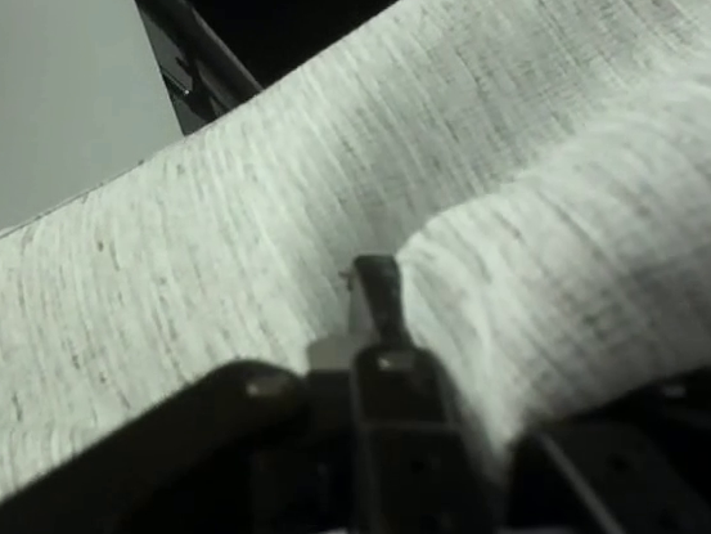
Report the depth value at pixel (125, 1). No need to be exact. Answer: About 176 cm from the camera.
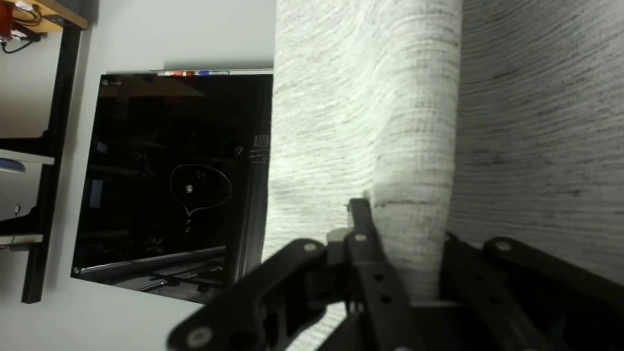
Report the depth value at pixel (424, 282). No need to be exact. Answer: About 12 cm from the camera.
